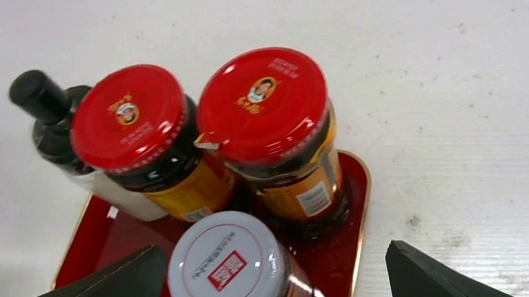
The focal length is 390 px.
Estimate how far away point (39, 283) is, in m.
0.342
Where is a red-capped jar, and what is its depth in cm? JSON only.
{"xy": [134, 131], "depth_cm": 19.8}
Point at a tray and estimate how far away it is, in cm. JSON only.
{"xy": [105, 235], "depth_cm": 34.3}
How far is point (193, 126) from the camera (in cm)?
21.2
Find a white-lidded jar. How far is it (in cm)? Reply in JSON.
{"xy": [236, 282], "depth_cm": 19.6}
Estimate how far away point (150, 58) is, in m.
0.423
